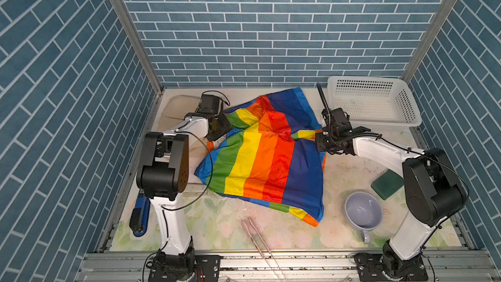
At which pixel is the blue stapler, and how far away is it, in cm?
(139, 217), 80.0 cm
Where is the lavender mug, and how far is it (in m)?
(363, 210), 0.861 m
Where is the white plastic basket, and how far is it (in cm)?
(379, 103), 119.4 cm
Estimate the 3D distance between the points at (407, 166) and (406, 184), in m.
0.04
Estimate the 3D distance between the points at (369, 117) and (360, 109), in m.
0.06
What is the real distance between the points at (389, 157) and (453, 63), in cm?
60.6
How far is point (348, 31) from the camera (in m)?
1.04
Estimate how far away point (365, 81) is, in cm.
115.4
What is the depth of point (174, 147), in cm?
54.9
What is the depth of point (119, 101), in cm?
95.8
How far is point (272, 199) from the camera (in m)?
0.86
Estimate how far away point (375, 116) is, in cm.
113.6
